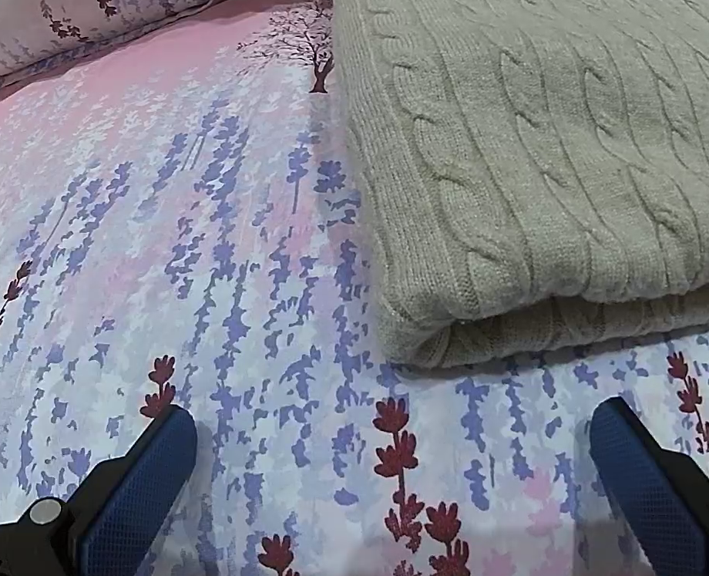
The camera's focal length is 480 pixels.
Measured in 3D, the distance from the point at (x=87, y=558) to the point at (x=172, y=167) is 0.148 m.
Measured in 3D, the distance from the point at (x=408, y=247) to the point at (x=317, y=200) is 0.059 m.
Measured in 3D, the distance from the point at (x=351, y=371) to the point at (x=635, y=372) is 0.077 m.
The point at (x=317, y=200) sits 0.150 m from the camera.
